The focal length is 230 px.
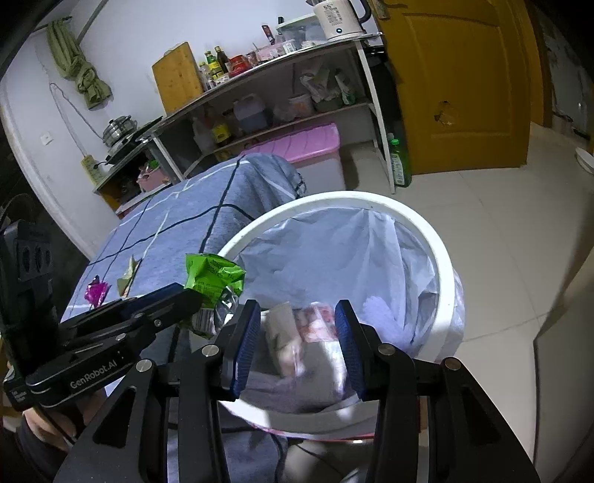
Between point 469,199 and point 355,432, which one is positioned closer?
point 355,432

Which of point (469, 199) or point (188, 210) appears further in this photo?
point (469, 199)

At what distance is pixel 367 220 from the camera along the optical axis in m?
0.24

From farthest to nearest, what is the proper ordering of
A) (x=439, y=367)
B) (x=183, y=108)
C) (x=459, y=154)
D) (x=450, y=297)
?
(x=459, y=154), (x=183, y=108), (x=450, y=297), (x=439, y=367)

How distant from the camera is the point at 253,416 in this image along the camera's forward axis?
0.12 meters

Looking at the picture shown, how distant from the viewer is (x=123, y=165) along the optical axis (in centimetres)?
96.7

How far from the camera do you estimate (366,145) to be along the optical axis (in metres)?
1.26

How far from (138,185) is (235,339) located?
1.54 meters

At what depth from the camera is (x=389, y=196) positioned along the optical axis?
1.00 metres

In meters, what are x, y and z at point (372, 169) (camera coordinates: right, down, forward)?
(0.434, -0.453, 1.189)

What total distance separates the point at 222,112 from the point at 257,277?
119.3 cm

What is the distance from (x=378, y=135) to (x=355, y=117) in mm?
177

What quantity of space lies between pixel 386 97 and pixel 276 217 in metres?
0.95

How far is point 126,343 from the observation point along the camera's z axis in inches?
3.39

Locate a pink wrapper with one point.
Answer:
(95, 291)

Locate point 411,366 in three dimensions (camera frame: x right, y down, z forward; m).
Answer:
(0.039, 0.039, 0.063)

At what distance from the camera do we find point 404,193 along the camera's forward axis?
0.97m

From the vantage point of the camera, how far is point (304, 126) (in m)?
1.08
